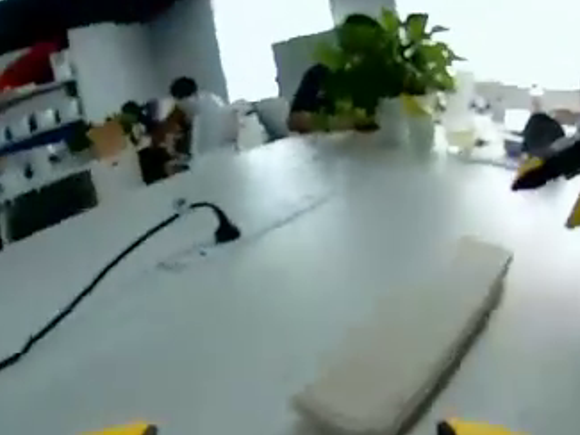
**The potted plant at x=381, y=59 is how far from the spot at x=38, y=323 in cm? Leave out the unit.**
93.2

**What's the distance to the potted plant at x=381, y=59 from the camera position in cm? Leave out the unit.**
90.3

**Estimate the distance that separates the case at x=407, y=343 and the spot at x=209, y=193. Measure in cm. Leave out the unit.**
63.7

